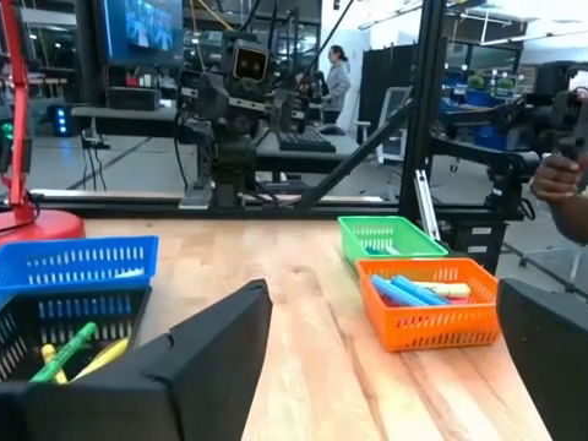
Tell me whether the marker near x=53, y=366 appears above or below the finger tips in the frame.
Below.
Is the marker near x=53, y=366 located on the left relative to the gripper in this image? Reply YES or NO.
YES.
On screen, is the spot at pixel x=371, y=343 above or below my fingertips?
Below.
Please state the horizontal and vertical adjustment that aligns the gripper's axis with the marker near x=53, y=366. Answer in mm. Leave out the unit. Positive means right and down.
(-241, 157)
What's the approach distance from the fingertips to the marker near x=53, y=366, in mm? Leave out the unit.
156
